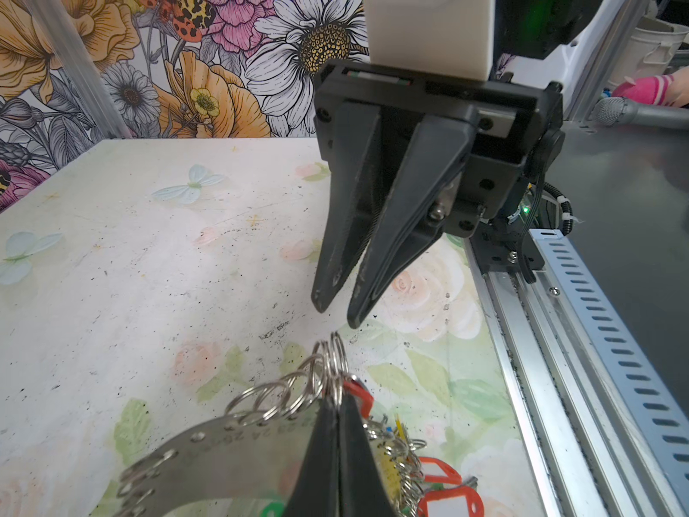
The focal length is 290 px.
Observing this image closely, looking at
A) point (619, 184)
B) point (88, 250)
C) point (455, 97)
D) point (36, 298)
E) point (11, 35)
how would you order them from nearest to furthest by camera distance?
point (455, 97) < point (36, 298) < point (88, 250) < point (619, 184) < point (11, 35)

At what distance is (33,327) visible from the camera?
308 mm

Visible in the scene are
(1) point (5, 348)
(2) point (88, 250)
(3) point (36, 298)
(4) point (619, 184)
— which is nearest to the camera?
(1) point (5, 348)

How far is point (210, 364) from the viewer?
27.6cm

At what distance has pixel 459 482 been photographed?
21.3 centimetres

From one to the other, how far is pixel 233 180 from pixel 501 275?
425mm

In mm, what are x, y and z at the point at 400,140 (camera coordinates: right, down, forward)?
(25, -49, 128)

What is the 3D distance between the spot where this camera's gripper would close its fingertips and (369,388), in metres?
0.173

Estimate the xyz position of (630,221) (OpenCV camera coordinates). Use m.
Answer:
(0.376, -0.046, 0.388)

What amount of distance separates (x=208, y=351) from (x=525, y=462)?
0.279 m

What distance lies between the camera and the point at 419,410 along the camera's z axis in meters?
0.245

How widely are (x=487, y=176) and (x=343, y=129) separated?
0.071 m

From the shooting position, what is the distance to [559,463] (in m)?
0.221

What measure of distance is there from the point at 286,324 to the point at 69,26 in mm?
727

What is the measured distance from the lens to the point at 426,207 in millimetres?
109

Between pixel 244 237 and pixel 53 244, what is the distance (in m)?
0.273

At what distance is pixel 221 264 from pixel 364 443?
331mm

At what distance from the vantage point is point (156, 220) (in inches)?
16.67

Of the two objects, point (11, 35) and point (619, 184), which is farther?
point (11, 35)

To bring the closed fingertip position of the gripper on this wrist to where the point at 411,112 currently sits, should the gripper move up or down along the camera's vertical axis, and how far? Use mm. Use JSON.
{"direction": "up", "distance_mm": 103}

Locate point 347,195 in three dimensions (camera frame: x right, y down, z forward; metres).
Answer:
(0.001, -0.023, 0.112)

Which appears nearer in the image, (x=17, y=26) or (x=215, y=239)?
(x=215, y=239)

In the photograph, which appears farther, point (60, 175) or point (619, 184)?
point (60, 175)

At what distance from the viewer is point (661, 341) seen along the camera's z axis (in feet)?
0.917

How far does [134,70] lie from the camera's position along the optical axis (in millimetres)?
599

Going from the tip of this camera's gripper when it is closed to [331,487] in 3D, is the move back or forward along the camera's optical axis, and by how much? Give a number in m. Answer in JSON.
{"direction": "back", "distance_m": 0.032}

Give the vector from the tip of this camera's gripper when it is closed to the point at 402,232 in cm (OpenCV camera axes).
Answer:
(2.4, -5.7, 1.2)
